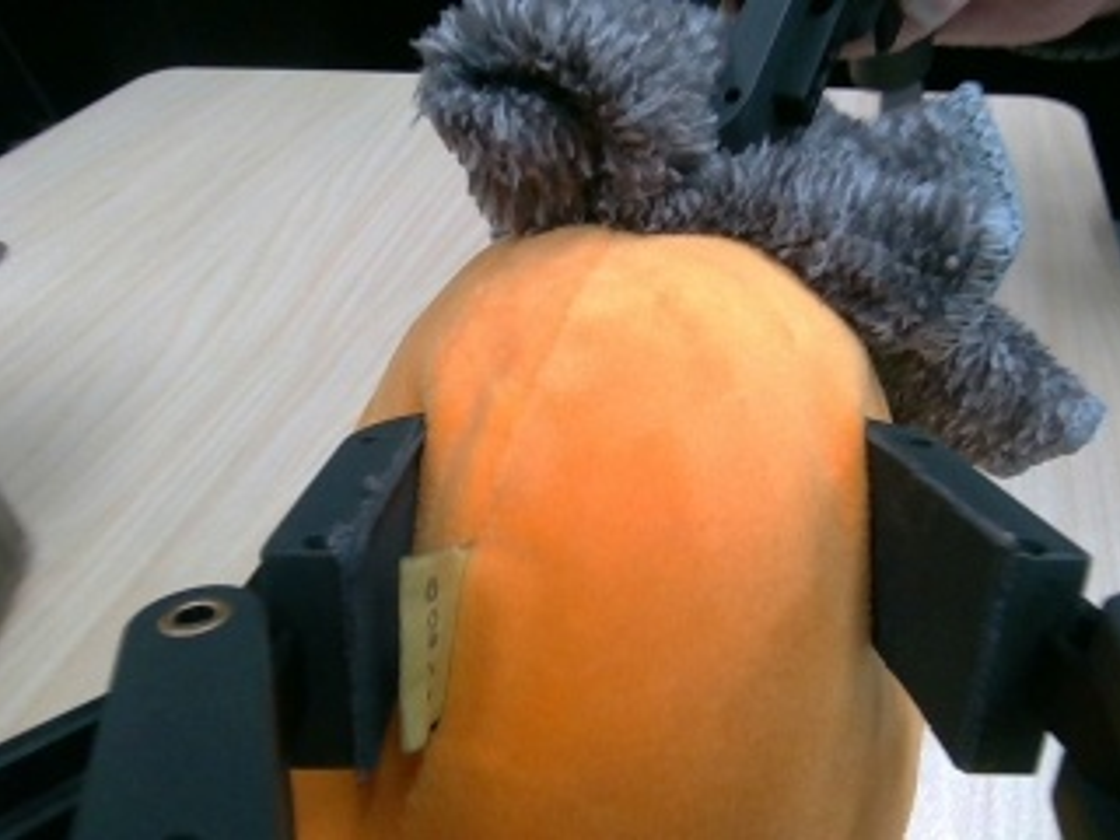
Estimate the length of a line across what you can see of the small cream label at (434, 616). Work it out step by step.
Real span ≈ 1.6 cm
Endpoints: (434, 554), (434, 726)
Apparent span = 726 − 554 = 172 px
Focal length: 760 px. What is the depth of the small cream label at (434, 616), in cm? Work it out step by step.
Distance = focal length × real span / apparent span = 760 × 1.6 / 172 = 7.1 cm
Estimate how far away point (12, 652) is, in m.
0.213
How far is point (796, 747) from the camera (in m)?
0.073
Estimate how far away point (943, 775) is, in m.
0.168
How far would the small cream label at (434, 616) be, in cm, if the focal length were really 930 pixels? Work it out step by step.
Distance = focal length × real span / apparent span = 930 × 1.6 / 172 = 8.7 cm
